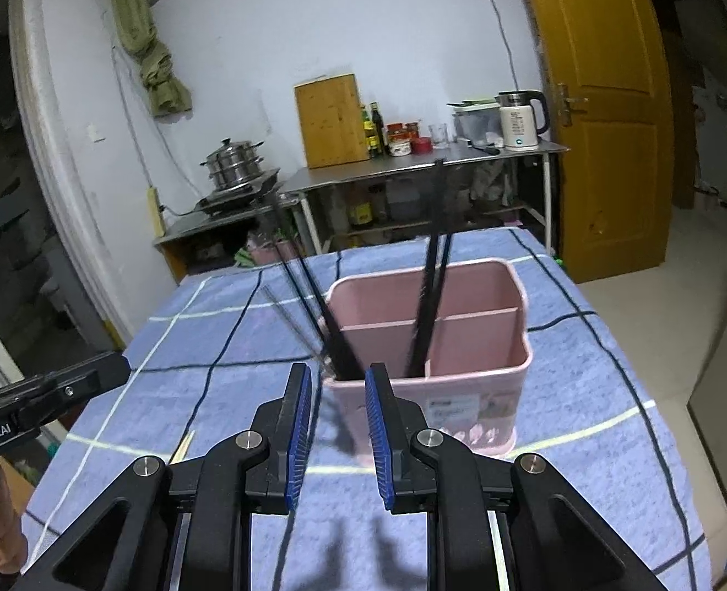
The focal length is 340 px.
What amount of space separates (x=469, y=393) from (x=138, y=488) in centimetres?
20.2

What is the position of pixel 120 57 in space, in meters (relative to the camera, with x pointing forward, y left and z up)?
(1.011, 1.143, 1.164)

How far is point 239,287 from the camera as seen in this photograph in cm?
63.3

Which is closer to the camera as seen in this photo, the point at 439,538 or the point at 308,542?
the point at 439,538

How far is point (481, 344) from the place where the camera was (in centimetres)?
24.8

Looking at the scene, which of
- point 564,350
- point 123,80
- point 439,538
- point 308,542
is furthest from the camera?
point 123,80

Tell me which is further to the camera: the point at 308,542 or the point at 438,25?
the point at 438,25

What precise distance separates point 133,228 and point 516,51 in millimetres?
2001

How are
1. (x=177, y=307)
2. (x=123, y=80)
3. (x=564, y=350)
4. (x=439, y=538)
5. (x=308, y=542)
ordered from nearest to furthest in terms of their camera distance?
(x=439, y=538) → (x=308, y=542) → (x=564, y=350) → (x=177, y=307) → (x=123, y=80)

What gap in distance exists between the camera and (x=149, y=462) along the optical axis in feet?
0.203

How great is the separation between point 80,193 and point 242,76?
97.8 cm

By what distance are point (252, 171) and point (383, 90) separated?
736mm

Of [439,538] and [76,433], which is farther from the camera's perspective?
[76,433]

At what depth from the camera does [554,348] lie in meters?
0.333

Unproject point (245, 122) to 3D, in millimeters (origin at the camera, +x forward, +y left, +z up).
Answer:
(1504, 591, 891)

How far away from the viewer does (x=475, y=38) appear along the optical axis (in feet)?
4.037

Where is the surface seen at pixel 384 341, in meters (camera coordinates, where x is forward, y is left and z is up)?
(0.256, -0.016, -0.035)

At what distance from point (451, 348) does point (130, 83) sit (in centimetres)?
182.1

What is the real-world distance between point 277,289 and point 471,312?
0.396 m

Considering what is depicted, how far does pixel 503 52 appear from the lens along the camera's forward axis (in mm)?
1251

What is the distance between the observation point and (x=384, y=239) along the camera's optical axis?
171.0cm

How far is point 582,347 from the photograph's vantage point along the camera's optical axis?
31.6 centimetres

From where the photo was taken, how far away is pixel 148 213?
1.288 metres
